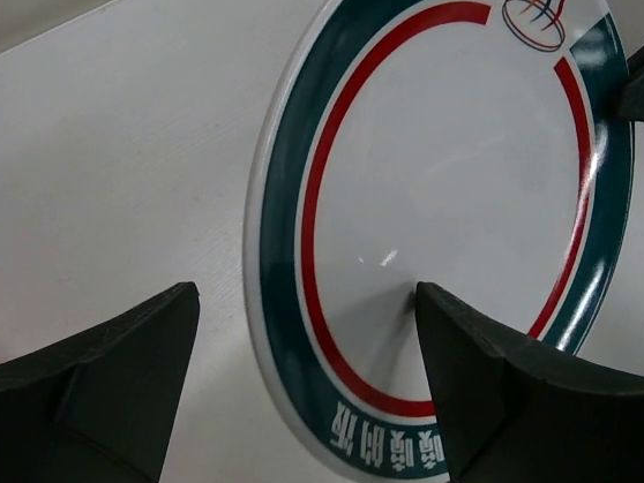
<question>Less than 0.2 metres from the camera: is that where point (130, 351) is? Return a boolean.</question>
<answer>true</answer>
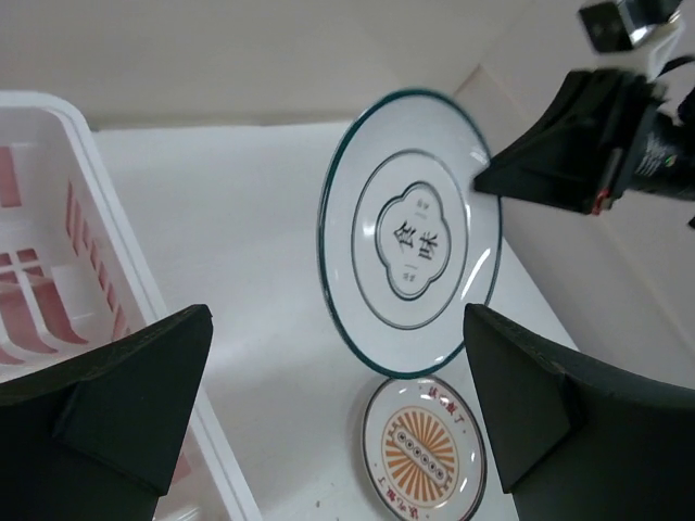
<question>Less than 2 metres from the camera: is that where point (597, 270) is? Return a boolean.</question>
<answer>true</answer>
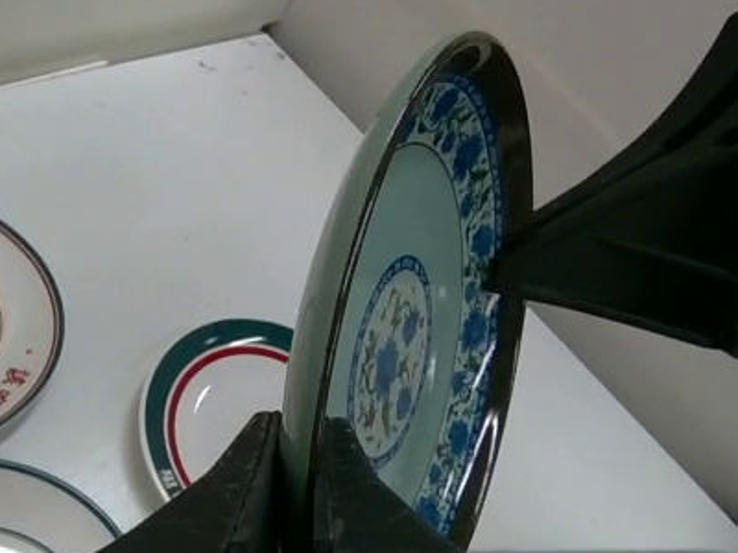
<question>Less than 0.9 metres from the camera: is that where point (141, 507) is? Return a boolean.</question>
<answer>true</answer>
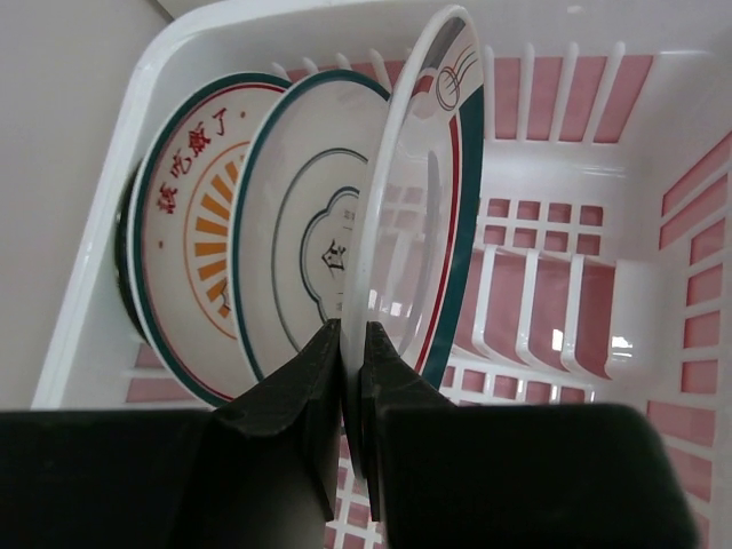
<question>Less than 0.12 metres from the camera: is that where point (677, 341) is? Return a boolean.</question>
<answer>false</answer>
